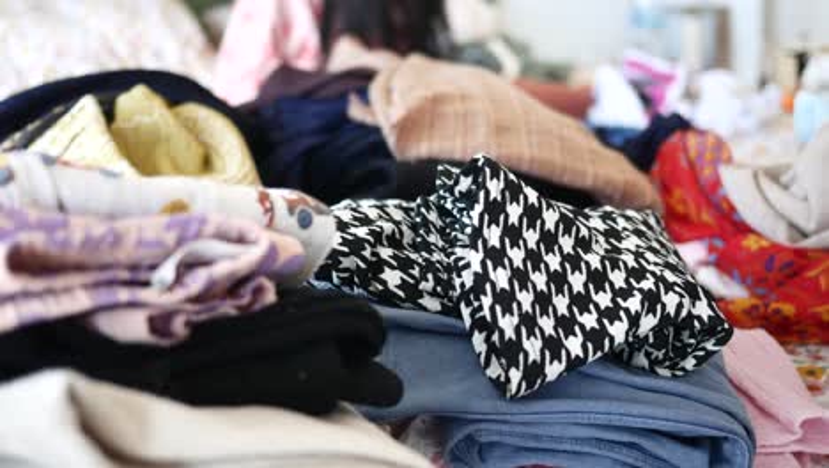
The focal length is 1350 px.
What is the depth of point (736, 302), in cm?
127.6
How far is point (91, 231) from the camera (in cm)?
86.7
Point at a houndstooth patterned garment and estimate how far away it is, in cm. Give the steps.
Pixel: (530, 277)
Edges: (339, 227), (728, 330)
Span in the image = sqrt((728 - 339)^2 + (330 - 227)^2) = 402 px
Actual span ≈ 30.8 cm
Distance from the camera = focal length * actual span / span in the image = 1350 * 30.8 / 402 = 103.4 cm
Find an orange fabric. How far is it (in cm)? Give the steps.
Pixel: (496, 130)
Edges: (372, 84), (656, 194)
Span in the image = sqrt((656 - 372)^2 + (194 - 84)^2) = 305 px
Actual span ≈ 31.2 cm
Distance from the camera = focal length * actual span / span in the image = 1350 * 31.2 / 305 = 138.1 cm
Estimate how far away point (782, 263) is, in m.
1.270
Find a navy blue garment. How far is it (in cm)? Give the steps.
Pixel: (323, 149)
Edges: (247, 110), (394, 179)
Span in the image = sqrt((394 - 247)^2 + (179 - 110)^2) = 162 px
Actual span ≈ 17.0 cm
Distance from the camera = focal length * actual span / span in the image = 1350 * 17.0 / 162 = 141.7 cm
